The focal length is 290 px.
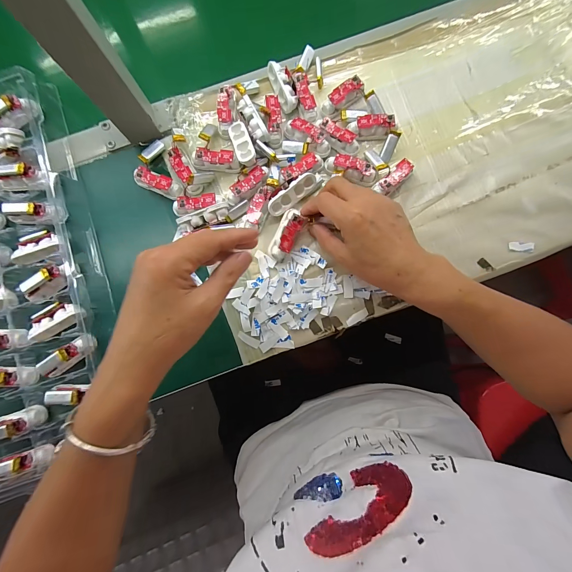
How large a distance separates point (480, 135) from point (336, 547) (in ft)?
1.478

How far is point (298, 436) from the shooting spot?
390mm

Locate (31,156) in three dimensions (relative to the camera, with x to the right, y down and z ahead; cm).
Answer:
(-29.0, -14.8, 32.9)

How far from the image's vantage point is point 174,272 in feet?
0.651

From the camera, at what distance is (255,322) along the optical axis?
0.330 meters

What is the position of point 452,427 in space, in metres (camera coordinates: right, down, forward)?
(0.210, 0.179, 0.365)

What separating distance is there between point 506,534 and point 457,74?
0.466 meters

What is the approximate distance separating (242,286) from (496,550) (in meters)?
0.286

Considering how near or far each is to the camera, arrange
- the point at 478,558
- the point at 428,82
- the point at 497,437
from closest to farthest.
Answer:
the point at 478,558 → the point at 428,82 → the point at 497,437

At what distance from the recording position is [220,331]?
328 millimetres

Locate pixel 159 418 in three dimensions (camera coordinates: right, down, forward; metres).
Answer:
(-0.442, 0.463, 1.012)

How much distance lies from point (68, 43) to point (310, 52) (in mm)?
257

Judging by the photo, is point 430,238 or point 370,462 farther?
point 430,238

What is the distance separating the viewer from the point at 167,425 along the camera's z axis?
101.2 cm

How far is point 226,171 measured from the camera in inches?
13.88

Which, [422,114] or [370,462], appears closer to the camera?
[370,462]

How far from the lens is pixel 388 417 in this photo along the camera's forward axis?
36.1 centimetres

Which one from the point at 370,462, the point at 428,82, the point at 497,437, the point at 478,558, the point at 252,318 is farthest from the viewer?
the point at 497,437

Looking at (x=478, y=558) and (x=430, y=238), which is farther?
(x=430, y=238)

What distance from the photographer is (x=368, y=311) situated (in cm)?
32.9

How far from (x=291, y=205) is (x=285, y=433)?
311 mm

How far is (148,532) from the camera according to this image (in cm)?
79.4

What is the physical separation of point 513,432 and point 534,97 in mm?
570
